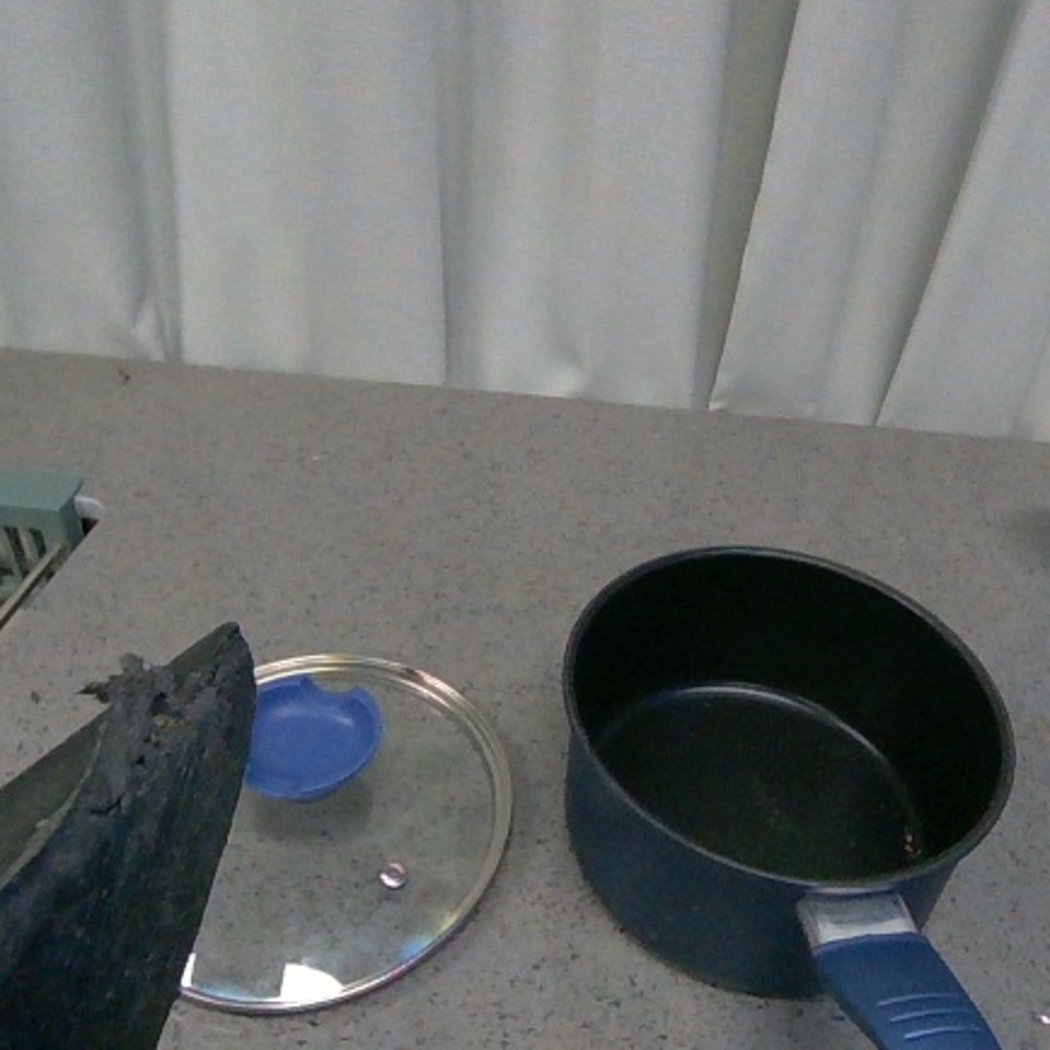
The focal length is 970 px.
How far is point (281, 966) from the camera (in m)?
0.349
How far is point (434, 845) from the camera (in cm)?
39.6
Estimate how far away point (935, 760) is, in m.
0.400
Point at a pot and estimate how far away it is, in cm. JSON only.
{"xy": [789, 758], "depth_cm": 43.4}
